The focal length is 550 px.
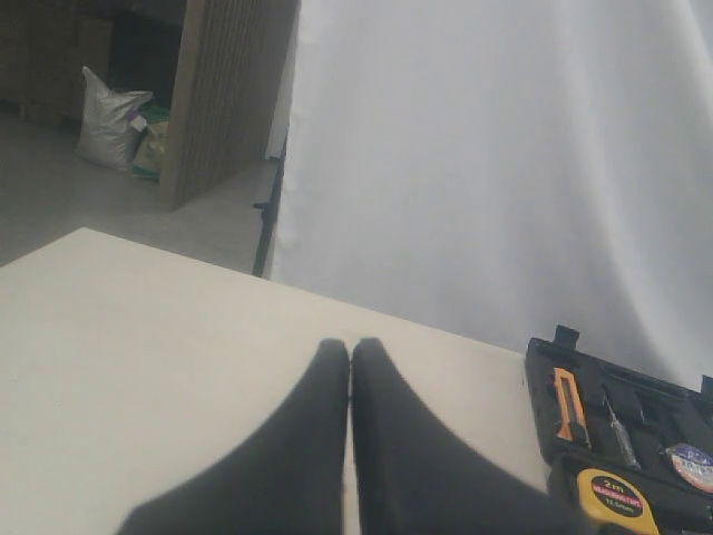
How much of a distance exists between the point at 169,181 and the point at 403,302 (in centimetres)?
170.9

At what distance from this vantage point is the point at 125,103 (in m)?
2.605

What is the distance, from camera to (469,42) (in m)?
0.752

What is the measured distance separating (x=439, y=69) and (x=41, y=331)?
577 mm

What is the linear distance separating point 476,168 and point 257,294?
1.191 feet

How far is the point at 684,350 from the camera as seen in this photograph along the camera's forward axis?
0.738m

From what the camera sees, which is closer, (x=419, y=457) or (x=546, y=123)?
(x=419, y=457)

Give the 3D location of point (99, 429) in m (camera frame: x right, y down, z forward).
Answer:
(-0.185, 0.136, 0.403)

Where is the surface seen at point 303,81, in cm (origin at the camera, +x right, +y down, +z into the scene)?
(-7.4, -23.3, 79.5)

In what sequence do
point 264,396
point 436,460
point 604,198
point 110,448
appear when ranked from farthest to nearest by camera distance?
1. point 604,198
2. point 264,396
3. point 110,448
4. point 436,460

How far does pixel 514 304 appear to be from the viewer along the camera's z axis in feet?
2.697

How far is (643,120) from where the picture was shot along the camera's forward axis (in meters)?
0.712

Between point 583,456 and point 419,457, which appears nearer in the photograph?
point 419,457

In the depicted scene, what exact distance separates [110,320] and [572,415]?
0.433 meters

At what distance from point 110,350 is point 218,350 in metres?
0.094

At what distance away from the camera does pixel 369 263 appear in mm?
857

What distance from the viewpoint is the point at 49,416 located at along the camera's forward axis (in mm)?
403

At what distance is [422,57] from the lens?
766mm

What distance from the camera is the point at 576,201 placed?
0.759m

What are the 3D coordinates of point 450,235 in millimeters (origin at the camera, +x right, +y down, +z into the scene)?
(144, -11, 820)

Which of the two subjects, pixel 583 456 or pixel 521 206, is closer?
pixel 583 456

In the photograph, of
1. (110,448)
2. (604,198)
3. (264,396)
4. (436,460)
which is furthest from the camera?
(604,198)

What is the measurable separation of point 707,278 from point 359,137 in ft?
1.646
